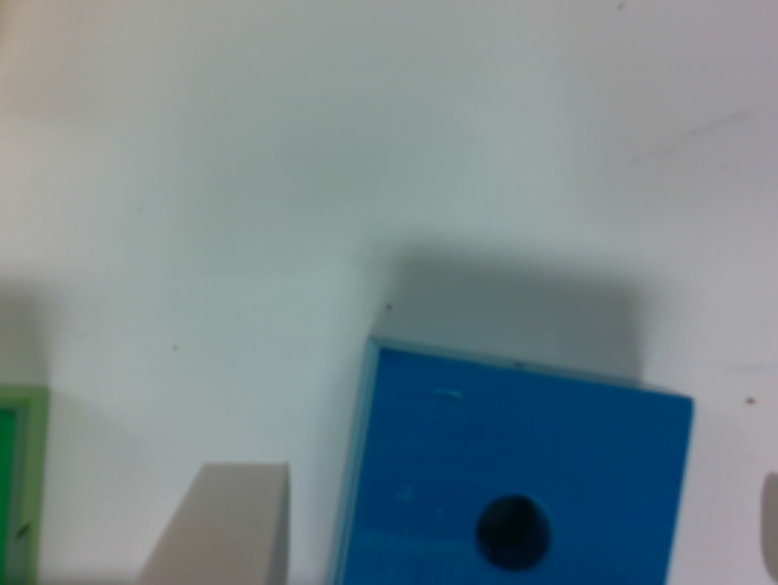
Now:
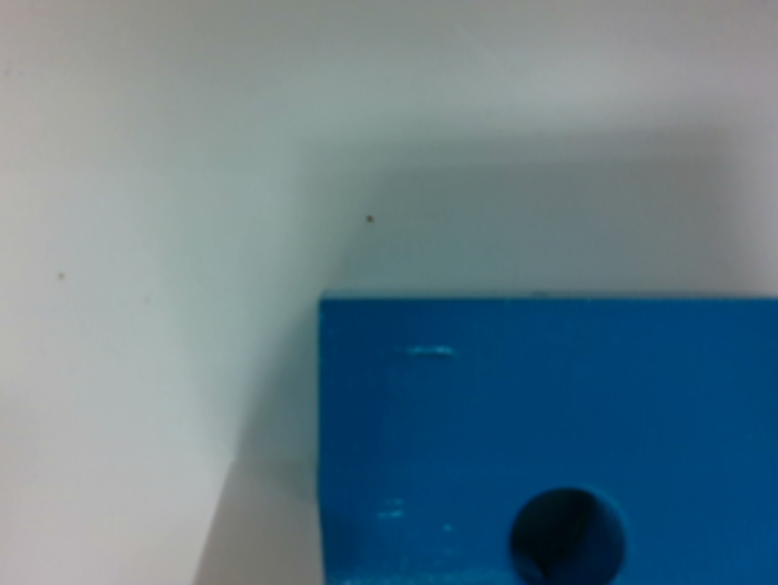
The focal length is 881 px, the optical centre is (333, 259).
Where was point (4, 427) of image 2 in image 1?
[136, 450]
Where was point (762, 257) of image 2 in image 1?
[660, 334]
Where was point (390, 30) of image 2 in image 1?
[399, 178]
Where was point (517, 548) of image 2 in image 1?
[482, 535]
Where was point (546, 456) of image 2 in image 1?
[498, 475]
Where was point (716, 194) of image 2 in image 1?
[627, 290]
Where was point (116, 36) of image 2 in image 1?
[214, 184]
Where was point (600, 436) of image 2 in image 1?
[534, 462]
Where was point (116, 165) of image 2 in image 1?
[213, 271]
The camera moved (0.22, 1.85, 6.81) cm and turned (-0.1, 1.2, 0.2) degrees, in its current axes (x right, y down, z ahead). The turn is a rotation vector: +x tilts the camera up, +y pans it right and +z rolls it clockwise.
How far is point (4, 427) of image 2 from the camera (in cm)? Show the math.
In image 1: (136, 450)
Lens distortion: small
With the camera's turn undone = (136, 450) rotated by (0.1, -1.2, -0.2) degrees = (117, 450)
Parallax in x = 117 - 4 = 113 px
Pixels from centre = 117 - 333 = -216 px
Depth = (focal length * move right - pixels from centre * move ahead) / parallax = (881 * 0.22 - (-216) * 6.81) / 113 = (193.82 - (-1470.96)) / 113 = 1664.78 / 113 = 14.7 cm
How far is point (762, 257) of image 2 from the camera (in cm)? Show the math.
In image 1: (660, 334)
Lens distortion: small
With the camera's turn undone = (660, 334) rotated by (0.1, -1.2, -0.2) degrees = (639, 331)
Parallax in x = 639 - 762 = -123 px
Pixels from centre = 639 - 333 = 306 px
Depth = (focal length * move right - pixels from centre * move ahead) / parallax = (881 * 0.22 - 306 * 6.81) / (-123) = (193.82 - 2083.86) / (-123) = -1890.04 / (-123) = 15.4 cm
